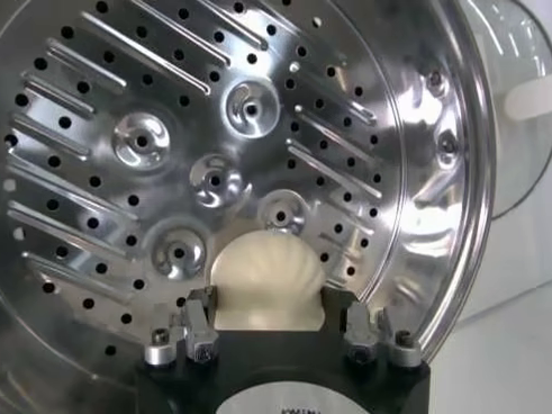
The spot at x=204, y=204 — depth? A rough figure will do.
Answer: Approx. 236 mm.
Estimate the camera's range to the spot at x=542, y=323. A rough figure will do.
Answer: Approx. 469 mm.
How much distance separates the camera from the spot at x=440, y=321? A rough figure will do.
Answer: Approx. 213 mm.
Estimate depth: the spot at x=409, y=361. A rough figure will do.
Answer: Approx. 151 mm.
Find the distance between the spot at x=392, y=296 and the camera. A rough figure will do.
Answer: Approx. 253 mm.
